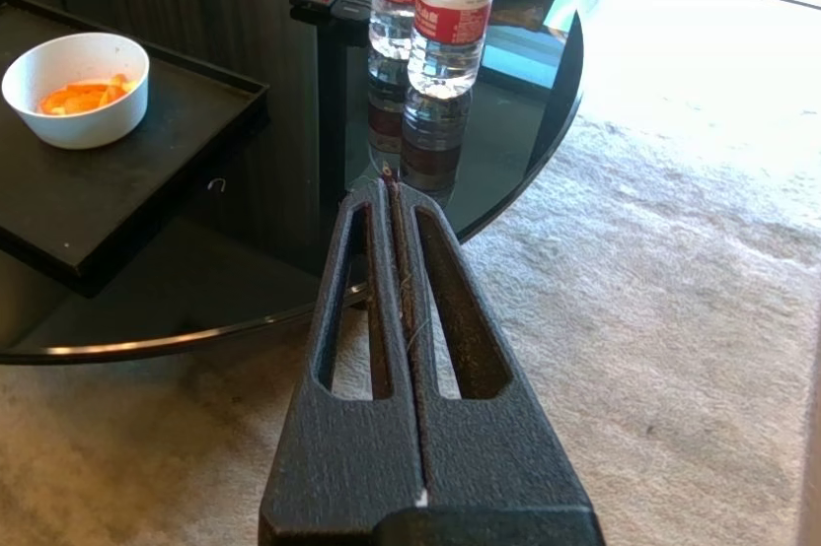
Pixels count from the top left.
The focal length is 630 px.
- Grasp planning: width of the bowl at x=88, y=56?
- 121 mm wide.
